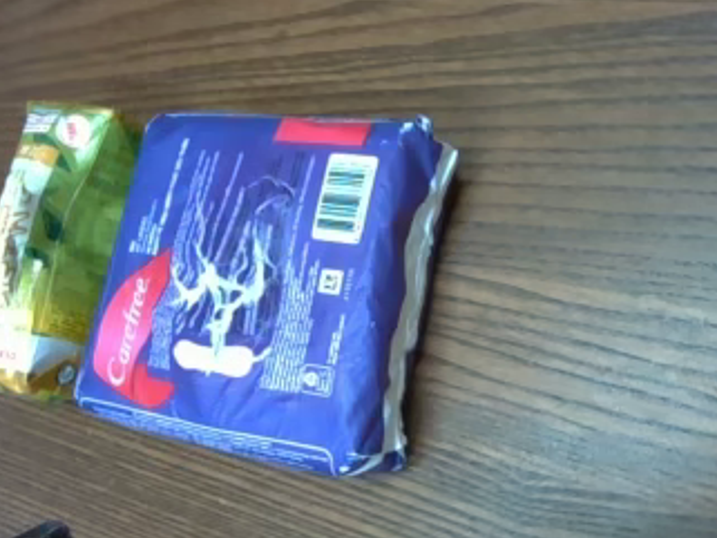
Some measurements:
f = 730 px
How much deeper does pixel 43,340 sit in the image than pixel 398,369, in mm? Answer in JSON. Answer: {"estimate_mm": 49}
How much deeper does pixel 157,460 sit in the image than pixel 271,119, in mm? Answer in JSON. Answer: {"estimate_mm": 47}
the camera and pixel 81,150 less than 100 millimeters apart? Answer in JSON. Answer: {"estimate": false}
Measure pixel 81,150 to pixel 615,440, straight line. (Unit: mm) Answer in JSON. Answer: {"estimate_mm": 254}
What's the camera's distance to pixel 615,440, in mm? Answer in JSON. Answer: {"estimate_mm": 255}
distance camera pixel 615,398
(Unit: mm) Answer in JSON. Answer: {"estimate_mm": 259}
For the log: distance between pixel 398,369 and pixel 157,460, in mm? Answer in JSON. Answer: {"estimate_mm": 137}
